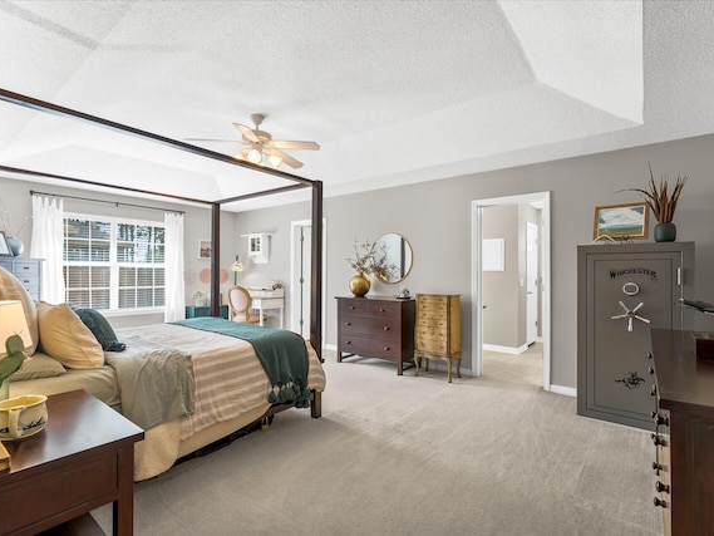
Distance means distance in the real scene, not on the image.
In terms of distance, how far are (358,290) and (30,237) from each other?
4274mm

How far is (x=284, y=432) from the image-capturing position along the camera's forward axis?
290cm

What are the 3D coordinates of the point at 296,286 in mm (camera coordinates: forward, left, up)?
(6586, 1011, -316)

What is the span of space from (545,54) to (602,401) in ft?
8.67

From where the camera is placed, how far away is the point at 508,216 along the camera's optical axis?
5950 mm

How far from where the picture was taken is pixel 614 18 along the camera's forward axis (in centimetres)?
234

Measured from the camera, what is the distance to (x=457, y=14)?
2121 mm

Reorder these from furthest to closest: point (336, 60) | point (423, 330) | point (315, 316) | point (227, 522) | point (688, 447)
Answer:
point (423, 330) > point (315, 316) > point (336, 60) > point (227, 522) > point (688, 447)

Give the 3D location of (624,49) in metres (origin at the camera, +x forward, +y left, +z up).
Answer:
(2.61, -1.81, 1.48)

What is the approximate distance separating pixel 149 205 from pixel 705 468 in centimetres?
690

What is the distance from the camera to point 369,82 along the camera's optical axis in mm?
2876

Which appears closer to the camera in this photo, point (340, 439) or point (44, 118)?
point (340, 439)

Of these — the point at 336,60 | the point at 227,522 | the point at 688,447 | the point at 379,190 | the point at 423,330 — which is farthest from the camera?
the point at 379,190

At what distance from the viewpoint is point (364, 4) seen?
2038 millimetres

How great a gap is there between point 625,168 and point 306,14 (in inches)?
122

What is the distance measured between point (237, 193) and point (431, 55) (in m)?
4.36

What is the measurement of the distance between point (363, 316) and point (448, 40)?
3230 mm

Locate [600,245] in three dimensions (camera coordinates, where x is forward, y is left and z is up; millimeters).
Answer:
(3119, -1965, 183)

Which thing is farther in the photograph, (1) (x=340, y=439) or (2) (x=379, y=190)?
(2) (x=379, y=190)

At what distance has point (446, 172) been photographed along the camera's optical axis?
4578mm

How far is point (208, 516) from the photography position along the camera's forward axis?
6.35 feet

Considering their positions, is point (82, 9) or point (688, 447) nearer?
point (688, 447)

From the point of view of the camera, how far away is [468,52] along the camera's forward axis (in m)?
2.46
